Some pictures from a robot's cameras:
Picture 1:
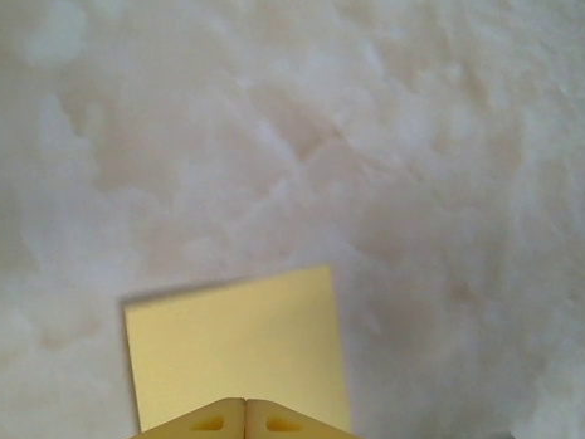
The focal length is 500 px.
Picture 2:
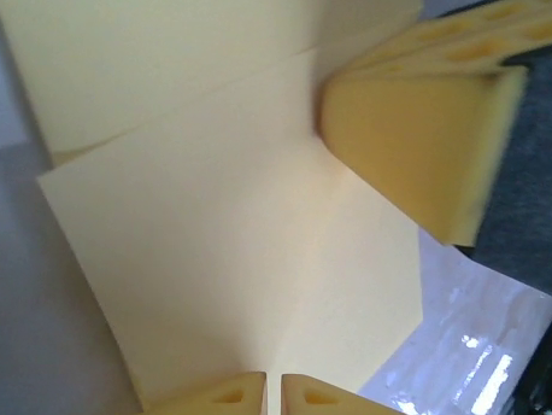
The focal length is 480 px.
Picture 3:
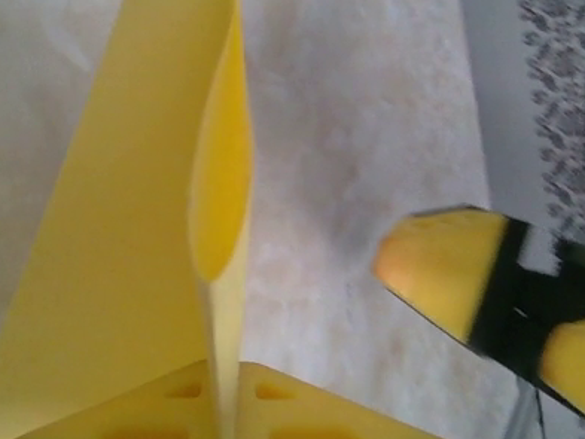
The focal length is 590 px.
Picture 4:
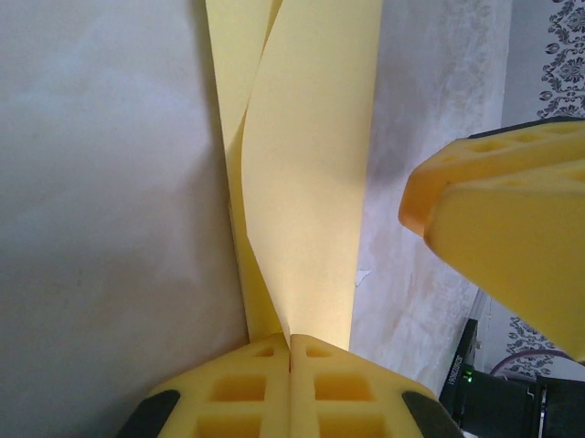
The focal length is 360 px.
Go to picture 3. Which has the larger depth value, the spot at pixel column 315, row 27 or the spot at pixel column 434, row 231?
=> spot at pixel column 315, row 27
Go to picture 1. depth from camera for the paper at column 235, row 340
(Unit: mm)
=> 180
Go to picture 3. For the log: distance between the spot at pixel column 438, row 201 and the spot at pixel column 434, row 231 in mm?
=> 214
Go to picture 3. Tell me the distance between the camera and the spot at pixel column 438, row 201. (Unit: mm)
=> 456
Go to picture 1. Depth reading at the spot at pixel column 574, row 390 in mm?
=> 396
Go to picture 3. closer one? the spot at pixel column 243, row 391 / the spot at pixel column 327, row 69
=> spot at pixel column 243, row 391
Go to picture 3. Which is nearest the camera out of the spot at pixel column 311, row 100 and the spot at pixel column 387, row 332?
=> spot at pixel column 311, row 100
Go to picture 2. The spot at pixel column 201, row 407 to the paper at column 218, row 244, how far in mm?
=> 31
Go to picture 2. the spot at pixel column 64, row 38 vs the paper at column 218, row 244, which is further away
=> paper at column 218, row 244
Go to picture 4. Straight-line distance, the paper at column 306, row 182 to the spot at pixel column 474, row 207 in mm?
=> 44
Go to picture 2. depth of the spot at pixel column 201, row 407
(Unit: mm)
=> 74
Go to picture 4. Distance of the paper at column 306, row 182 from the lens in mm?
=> 101
